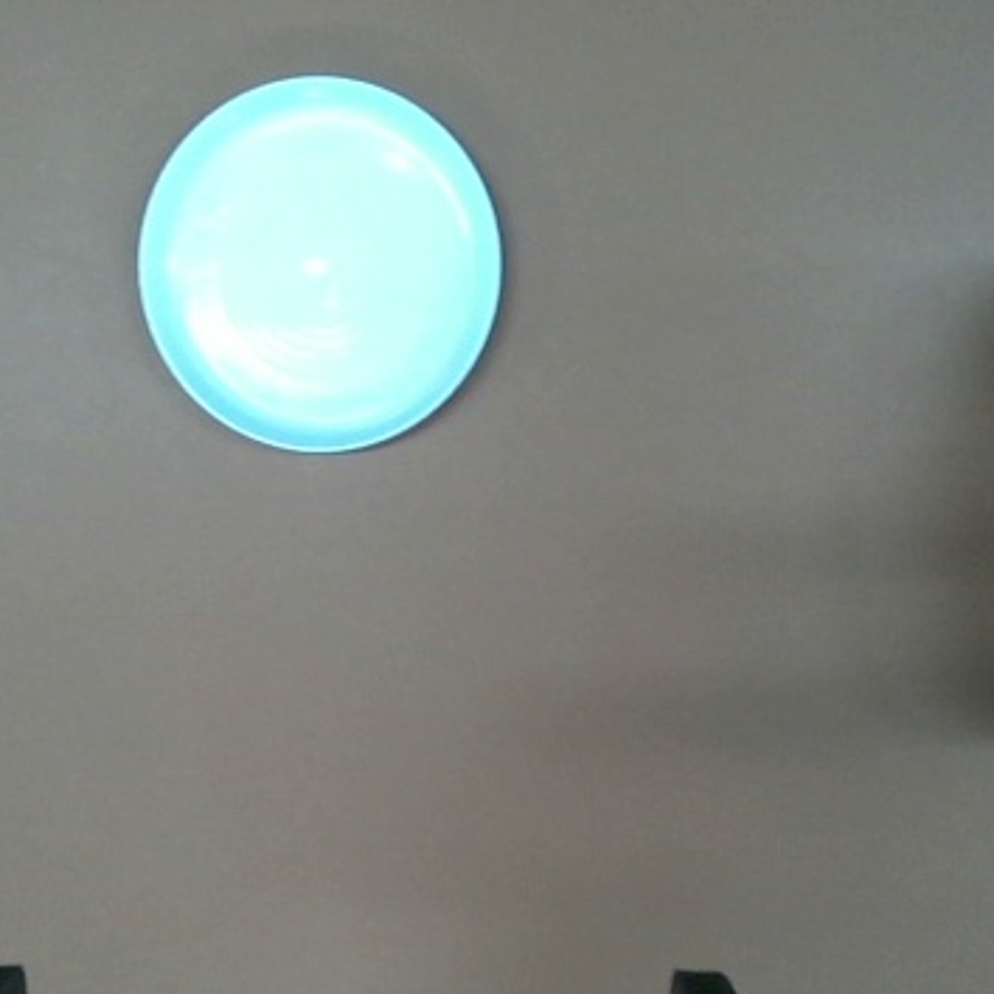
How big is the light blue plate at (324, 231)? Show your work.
True size: about 18.7 cm
Edges: (189, 133), (451, 395)
Size in the image = sqrt((451 - 189)^2 + (395 - 133)^2) = 371 px
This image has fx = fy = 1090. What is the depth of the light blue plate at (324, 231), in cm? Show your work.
Depth = focal length * true size / size in the image = 1090 * 18.7 / 371 = 54.9 cm
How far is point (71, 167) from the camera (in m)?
0.571
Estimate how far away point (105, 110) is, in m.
0.565
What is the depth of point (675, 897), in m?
0.624
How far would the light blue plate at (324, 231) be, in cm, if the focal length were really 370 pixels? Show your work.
Depth = focal length * true size / size in the image = 370 * 18.7 / 371 = 18.6 cm
